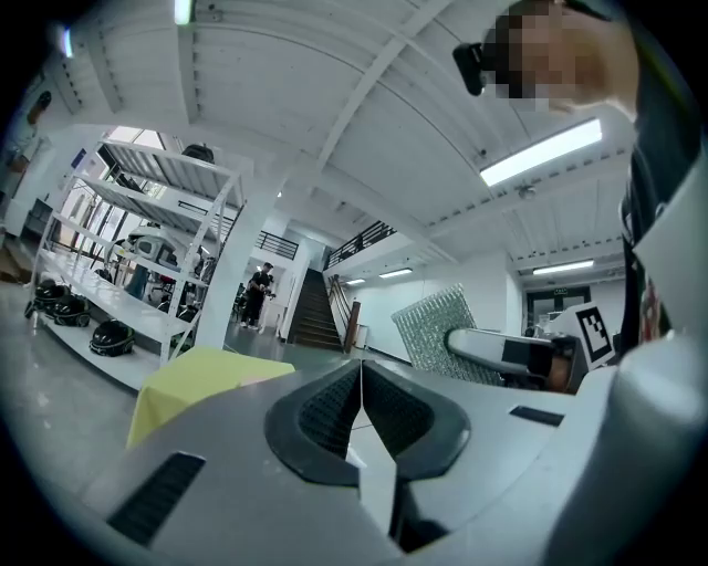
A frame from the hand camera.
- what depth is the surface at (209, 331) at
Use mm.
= 1149
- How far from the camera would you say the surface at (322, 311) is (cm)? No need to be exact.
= 466
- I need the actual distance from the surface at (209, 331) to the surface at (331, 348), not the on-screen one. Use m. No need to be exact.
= 2.92
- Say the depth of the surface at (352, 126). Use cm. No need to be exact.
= 138
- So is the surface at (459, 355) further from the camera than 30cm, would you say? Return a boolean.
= False
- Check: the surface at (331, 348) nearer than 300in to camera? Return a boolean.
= True
